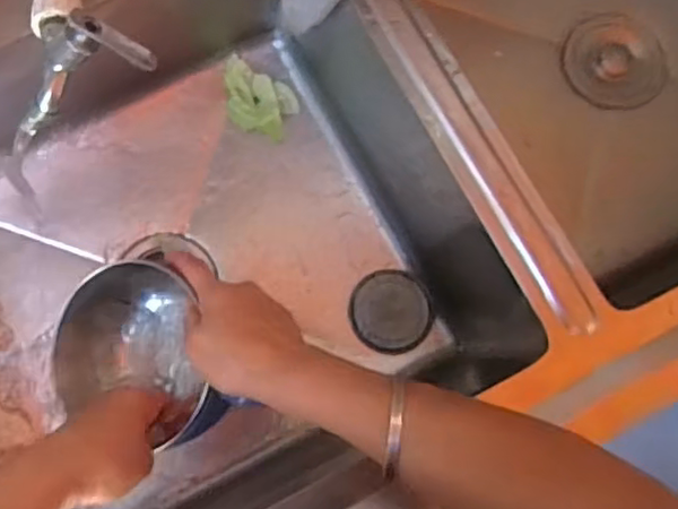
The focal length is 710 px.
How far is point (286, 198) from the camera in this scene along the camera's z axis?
2.536 ft

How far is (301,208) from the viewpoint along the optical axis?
2.537 feet

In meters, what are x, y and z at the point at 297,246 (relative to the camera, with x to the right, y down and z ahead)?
(-0.049, -0.011, 0.770)

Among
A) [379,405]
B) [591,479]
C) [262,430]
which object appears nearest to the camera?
[591,479]

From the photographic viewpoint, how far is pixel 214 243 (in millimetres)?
757

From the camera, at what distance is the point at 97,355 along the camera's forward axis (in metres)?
0.577

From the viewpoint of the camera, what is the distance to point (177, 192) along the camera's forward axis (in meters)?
0.755

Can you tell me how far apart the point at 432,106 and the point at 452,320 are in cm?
26.7

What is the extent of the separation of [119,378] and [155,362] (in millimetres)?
34

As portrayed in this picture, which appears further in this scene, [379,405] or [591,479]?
[379,405]

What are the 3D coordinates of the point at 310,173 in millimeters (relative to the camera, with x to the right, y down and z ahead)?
(-35, -90, 777)

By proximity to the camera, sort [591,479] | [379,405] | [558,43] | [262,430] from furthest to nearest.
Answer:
[558,43] > [262,430] > [379,405] > [591,479]

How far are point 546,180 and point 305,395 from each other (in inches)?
17.92

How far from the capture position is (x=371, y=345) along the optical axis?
0.747m

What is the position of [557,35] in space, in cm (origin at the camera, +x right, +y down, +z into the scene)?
(24.0, -24.8, 82.1)

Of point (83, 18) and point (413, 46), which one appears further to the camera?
point (413, 46)

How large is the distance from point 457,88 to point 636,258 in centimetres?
30.6

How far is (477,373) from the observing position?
765 millimetres

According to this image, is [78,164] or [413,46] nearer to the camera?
[413,46]

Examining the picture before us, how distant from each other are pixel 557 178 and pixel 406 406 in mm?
453

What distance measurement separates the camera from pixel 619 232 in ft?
2.608

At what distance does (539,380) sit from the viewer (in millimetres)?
562

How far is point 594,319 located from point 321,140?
344 mm
